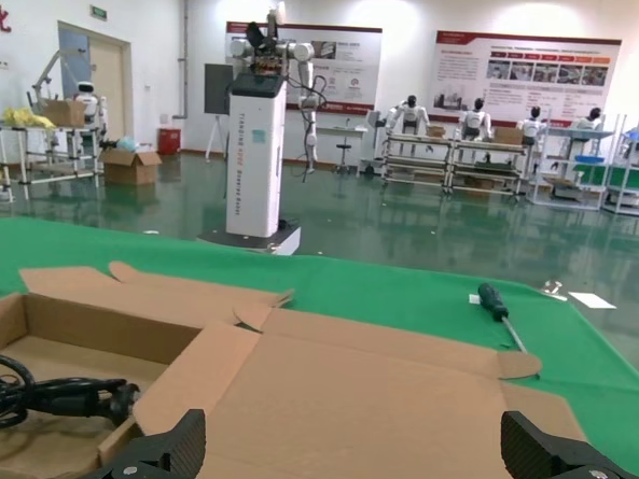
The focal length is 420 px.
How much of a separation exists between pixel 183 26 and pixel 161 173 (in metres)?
2.794

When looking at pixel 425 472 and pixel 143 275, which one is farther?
pixel 143 275

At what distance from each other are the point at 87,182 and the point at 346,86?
12.550 ft

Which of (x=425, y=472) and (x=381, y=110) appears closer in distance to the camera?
(x=425, y=472)

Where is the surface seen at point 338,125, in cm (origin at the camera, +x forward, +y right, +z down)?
(657.1, 29.9, -176.9)

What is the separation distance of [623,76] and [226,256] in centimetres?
681.8

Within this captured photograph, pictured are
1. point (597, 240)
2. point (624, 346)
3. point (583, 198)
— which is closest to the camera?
point (624, 346)

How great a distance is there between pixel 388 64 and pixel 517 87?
73.45 inches

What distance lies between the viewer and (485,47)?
5931 mm

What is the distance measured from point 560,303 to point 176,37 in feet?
24.823

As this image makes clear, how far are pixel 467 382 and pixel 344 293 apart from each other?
29.9cm

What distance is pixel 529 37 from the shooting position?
18.964ft

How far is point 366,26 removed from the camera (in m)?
6.169

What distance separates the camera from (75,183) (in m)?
5.031

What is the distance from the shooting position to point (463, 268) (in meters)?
3.173

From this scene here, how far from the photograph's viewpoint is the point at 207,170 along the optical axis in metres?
6.357

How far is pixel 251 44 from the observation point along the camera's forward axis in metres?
2.560

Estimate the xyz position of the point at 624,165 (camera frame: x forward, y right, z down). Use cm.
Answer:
(504.6, 368.6, -90.0)

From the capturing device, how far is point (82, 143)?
5.195 m

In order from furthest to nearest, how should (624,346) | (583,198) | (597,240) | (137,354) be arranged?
(583,198) → (597,240) → (624,346) → (137,354)

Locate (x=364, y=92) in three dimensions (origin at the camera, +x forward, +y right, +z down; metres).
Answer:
(6.352, 0.677, -2.214)

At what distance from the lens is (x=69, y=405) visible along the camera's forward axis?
1.143ft

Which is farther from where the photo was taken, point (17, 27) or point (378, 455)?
point (17, 27)
